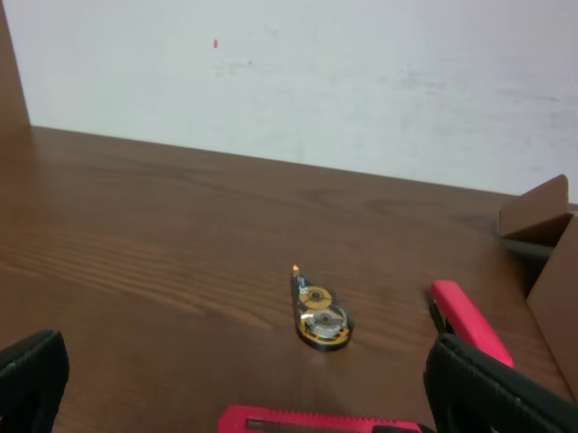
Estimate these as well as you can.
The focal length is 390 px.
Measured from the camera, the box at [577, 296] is three hundred one millimetres away.
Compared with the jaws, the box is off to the right.
